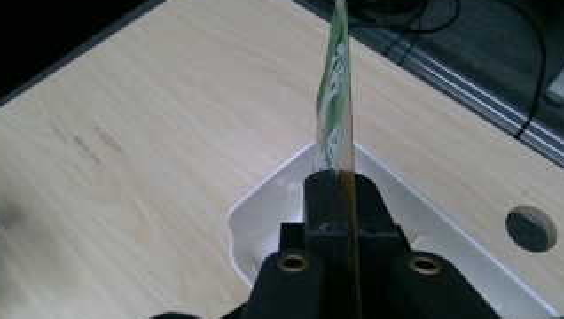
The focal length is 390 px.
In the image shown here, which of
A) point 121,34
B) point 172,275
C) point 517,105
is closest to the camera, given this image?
point 172,275

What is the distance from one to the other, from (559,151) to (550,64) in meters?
0.36

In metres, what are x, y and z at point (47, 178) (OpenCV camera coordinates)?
(-0.260, 0.021, 0.436)

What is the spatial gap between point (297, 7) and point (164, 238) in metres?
0.36

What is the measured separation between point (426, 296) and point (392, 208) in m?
0.28

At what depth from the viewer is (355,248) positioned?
74 millimetres

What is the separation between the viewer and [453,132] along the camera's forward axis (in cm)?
43.3

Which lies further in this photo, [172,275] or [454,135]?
[454,135]

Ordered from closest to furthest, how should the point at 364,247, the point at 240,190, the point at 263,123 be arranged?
the point at 364,247 < the point at 240,190 < the point at 263,123

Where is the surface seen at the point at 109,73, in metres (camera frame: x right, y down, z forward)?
(-0.221, -0.110, 0.505)

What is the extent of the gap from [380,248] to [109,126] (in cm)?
45.1

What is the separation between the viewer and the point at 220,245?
0.39m

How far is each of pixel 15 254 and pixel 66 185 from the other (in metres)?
0.08

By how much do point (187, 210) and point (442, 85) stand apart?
3.874 feet

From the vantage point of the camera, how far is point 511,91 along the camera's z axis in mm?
1300

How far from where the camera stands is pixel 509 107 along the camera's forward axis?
1269 millimetres

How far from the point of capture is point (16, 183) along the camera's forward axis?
435mm

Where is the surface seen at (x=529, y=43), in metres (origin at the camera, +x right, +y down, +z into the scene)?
(0.917, -0.431, 1.397)

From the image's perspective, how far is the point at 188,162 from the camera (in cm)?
43.4

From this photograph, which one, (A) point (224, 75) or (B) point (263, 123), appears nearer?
(B) point (263, 123)

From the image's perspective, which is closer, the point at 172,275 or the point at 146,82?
the point at 172,275

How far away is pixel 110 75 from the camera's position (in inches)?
19.79

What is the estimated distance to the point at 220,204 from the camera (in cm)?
40.7
